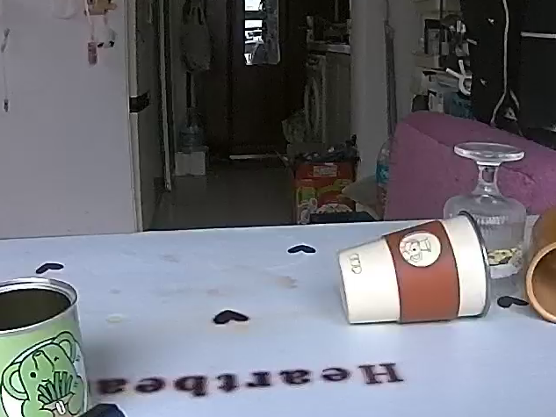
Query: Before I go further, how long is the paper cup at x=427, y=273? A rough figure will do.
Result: about 4 inches
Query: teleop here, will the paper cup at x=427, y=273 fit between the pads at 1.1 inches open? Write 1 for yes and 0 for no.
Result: 0
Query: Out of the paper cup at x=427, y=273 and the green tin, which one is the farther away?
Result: the paper cup
